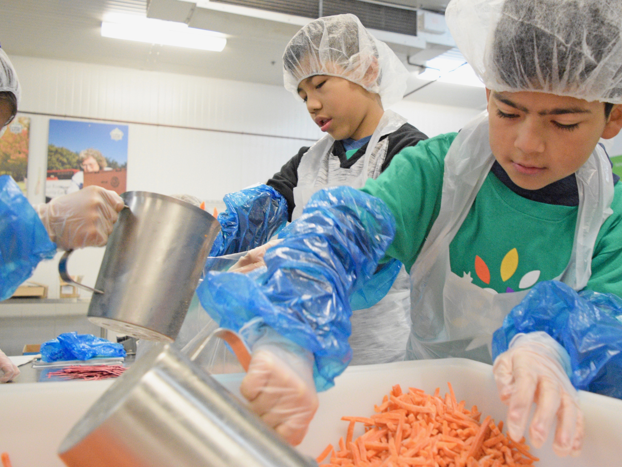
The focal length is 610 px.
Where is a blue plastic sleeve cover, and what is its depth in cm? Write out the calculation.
Position in the image: (309, 278)
Edge pixels: (238, 329), (383, 203)
Size in pixels = √((383 - 238)² + (329 - 203)²) = 192 px
Actual size ≈ 19.0 cm
Distance from the camera = focal length · actual size / size in pixels = 610 · 19.0 / 192 = 60.4 cm
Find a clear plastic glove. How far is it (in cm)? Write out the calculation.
Position in the image: (539, 388)
Edge pixels: (518, 335), (566, 454)
Size in pixels = √((566 - 518)² + (454 - 335)²) = 128 px
Actual size ≈ 12.2 cm
Distance from the camera = focal length · actual size / size in pixels = 610 · 12.2 / 128 = 58.1 cm
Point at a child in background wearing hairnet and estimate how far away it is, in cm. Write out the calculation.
Position in the image: (338, 159)
Edge pixels: (333, 17), (353, 363)
Size in pixels = √((353 - 333)² + (363 - 17)²) = 347 px
Actual size ≈ 68.5 cm
Distance from the camera = focal length · actual size / size in pixels = 610 · 68.5 / 347 = 120.4 cm
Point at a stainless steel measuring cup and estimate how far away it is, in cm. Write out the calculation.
Position in the image: (149, 266)
Edge pixels: (116, 331), (183, 201)
Size in pixels = √((183 - 116)² + (331 - 201)²) = 146 px
Actual size ≈ 16.7 cm
Distance from the camera = focal length · actual size / size in pixels = 610 · 16.7 / 146 = 69.8 cm
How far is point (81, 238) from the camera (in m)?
0.693
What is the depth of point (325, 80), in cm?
119.1
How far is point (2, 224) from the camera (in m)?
0.635
